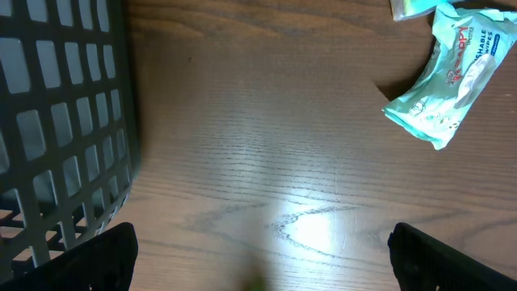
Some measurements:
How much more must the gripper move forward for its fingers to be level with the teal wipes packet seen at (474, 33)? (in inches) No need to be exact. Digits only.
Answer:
6
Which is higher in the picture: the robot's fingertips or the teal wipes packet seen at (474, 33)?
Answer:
the teal wipes packet seen at (474, 33)
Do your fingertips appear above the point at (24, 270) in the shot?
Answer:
yes
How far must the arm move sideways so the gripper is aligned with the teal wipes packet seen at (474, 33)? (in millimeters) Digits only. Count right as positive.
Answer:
+163
